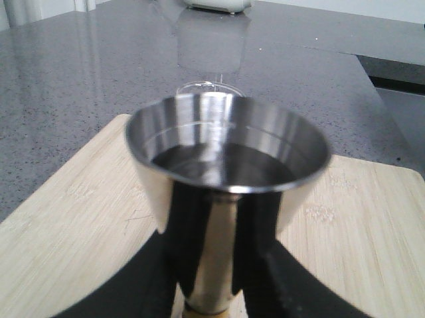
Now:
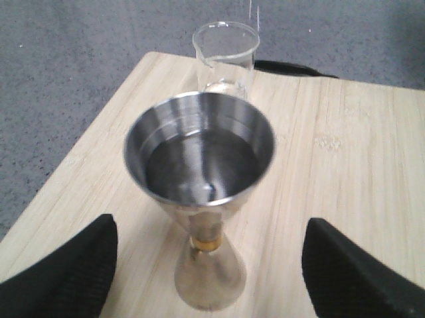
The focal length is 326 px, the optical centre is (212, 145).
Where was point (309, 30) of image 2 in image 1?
hidden
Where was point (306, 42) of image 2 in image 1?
hidden
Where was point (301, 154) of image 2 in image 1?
[294, 225]
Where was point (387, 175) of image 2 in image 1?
[390, 252]
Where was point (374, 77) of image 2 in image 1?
[349, 154]
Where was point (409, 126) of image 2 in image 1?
[399, 201]
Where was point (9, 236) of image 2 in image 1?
out of view
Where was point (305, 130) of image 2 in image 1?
hidden
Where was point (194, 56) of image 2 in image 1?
hidden
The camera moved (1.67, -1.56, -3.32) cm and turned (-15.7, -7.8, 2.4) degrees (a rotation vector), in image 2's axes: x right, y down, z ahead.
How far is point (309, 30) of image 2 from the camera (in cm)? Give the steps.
In image 1: hidden, so can't triangulate
Depth by eye ~ 38.8 cm
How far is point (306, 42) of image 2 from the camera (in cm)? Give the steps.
In image 1: hidden, so can't triangulate
Depth by eye ~ 37.2 cm
